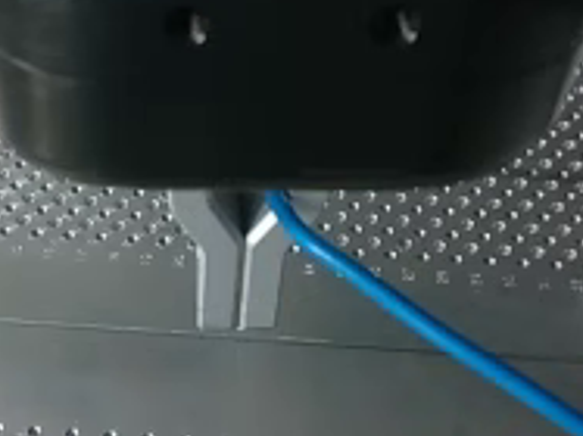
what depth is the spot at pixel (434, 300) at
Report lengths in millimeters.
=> 576
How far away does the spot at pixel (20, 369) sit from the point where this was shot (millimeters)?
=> 505
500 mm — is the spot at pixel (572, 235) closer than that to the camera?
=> no
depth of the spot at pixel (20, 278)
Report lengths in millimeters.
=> 548
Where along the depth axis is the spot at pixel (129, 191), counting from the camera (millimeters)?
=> 608
